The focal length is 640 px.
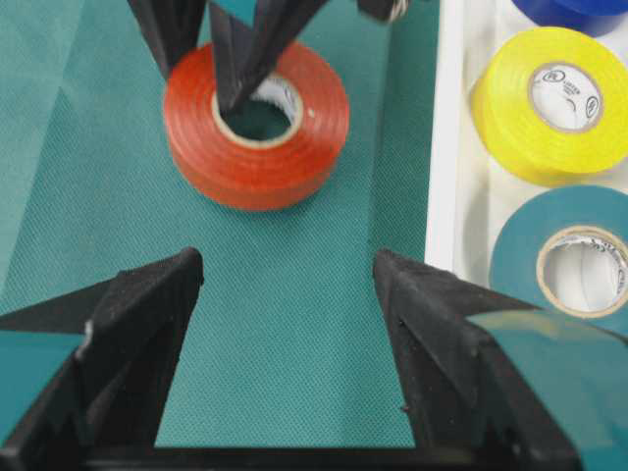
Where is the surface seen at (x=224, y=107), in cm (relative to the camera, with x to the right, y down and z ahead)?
(-3.1, -4.9, 22.8)

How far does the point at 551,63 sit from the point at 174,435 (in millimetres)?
229

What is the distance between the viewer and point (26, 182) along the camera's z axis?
0.256 meters

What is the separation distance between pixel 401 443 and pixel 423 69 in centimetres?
17.1

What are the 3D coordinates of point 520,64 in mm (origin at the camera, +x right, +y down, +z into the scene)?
(95, -81, 288)

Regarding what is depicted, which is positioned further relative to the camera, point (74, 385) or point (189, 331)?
point (189, 331)

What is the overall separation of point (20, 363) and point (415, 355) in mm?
75

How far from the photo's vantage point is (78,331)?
0.095m

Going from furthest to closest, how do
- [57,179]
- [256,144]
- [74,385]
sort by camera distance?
[57,179] > [256,144] > [74,385]

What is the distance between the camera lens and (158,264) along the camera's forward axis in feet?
0.447

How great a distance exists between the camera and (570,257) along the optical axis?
275 millimetres

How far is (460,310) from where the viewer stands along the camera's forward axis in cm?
10.4

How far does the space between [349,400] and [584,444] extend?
0.586 feet

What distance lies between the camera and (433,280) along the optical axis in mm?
122

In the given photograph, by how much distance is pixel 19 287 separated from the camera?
0.798 feet

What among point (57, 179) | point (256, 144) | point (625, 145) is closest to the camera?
point (256, 144)

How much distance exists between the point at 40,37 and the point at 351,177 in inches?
5.83

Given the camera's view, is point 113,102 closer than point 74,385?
No

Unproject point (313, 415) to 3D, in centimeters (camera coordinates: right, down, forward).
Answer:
(0.2, 6.7, 24.8)

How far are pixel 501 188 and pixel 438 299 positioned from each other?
7.63 inches

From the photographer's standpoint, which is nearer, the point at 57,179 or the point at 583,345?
the point at 583,345

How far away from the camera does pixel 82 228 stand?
0.255 meters

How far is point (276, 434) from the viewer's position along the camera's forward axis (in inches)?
9.59
